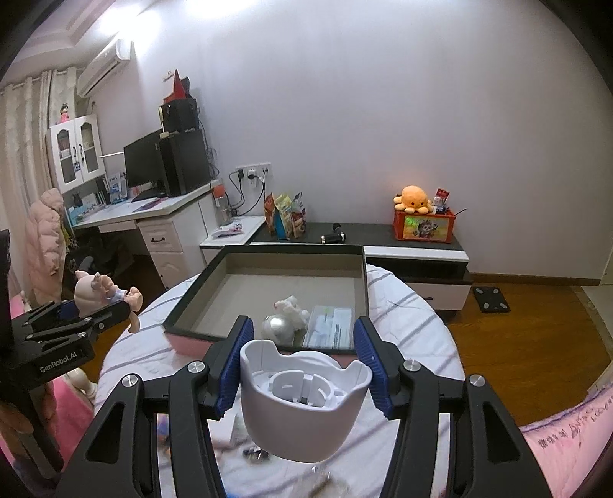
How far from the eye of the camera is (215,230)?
1.44 meters

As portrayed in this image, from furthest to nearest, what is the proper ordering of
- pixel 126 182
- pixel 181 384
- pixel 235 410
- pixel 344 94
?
1. pixel 126 182
2. pixel 344 94
3. pixel 235 410
4. pixel 181 384

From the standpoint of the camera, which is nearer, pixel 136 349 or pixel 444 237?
pixel 136 349

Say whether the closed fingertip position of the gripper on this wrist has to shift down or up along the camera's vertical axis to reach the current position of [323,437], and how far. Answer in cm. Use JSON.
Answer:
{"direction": "down", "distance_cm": 3.2}

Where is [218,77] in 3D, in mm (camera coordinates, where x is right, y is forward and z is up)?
(-524, 1082, 1170)

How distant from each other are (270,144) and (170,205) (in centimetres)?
67.5

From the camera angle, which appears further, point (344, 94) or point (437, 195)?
point (437, 195)

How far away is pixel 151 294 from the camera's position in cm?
164.0

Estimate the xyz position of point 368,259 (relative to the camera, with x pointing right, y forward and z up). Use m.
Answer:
(0.321, 1.107, 0.018)

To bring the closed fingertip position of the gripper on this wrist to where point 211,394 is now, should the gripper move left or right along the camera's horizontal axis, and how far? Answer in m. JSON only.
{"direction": "left", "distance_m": 0.030}

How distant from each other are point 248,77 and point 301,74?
0.33 meters

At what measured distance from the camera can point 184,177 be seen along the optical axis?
3.864ft

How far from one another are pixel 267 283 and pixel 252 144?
117.5 cm

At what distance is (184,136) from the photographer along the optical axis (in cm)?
110.1

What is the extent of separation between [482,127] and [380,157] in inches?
27.63

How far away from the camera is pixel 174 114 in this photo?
1.00 metres

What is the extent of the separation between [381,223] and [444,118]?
0.77 m

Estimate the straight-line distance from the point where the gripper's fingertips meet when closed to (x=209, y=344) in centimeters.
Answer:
19.8

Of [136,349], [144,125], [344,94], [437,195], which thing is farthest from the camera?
[144,125]

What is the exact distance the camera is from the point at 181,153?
1113 millimetres

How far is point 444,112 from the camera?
0.94 metres

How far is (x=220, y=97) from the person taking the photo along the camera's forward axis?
115.8 centimetres

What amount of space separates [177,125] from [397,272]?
145.5cm

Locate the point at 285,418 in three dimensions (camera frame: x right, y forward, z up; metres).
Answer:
(-0.006, 0.071, -0.056)

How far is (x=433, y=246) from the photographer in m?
1.10

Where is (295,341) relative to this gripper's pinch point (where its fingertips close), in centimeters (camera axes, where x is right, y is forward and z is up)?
(-1.0, 18.3, -7.1)

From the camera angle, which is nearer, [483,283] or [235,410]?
[235,410]
